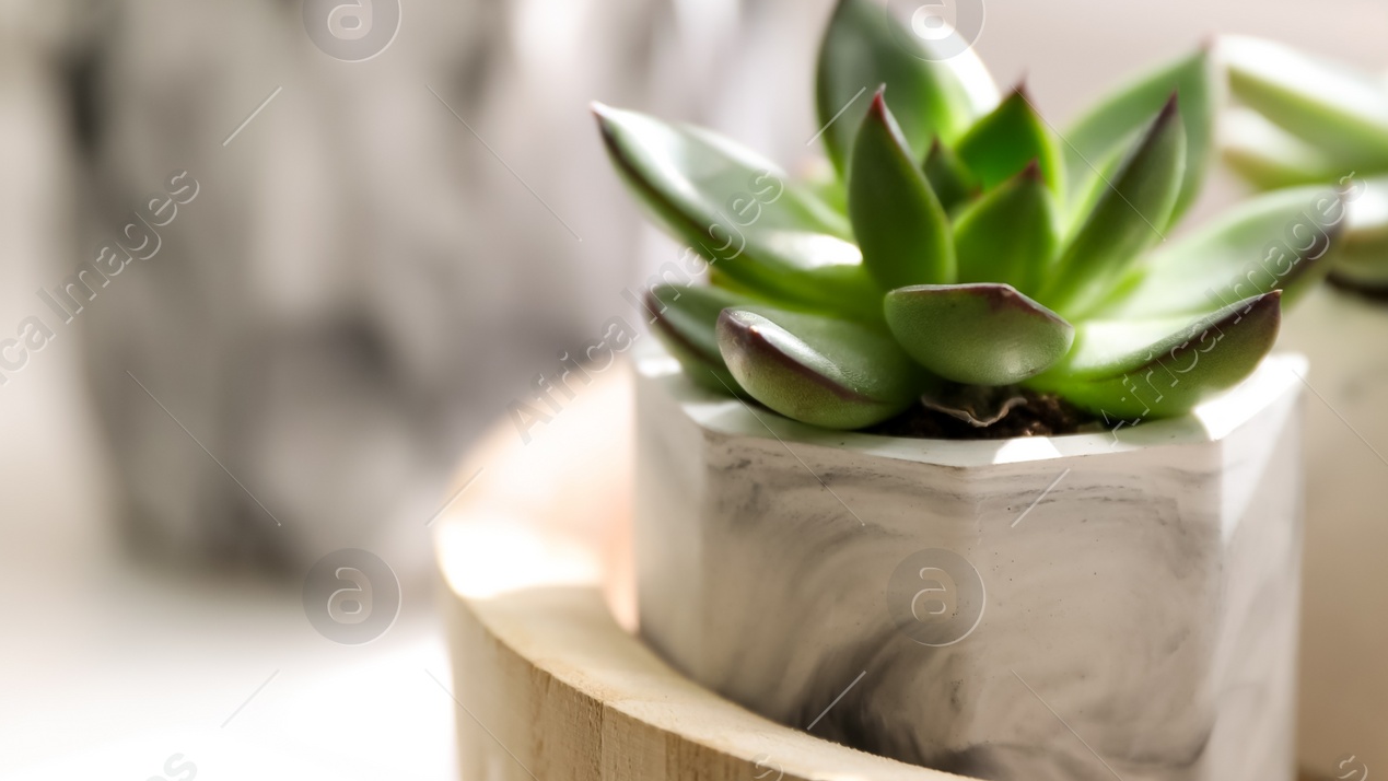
> At what distance from the camera does the spiky green leaf at pixel (737, 212) appear?
0.408 meters
> At what distance from the camera does the second succulent plant at pixel (967, 245) appear?
0.393 meters
> At what distance from the camera does the hexagonal white pot at pixel (992, 587) appear?
0.383 meters
> At what distance from the camera does the marble patterned pot at pixel (374, 195) appear?
0.537 meters
> Between the two, the second succulent plant at pixel (967, 245) and the spiky green leaf at pixel (737, 212), which is the larger?
the second succulent plant
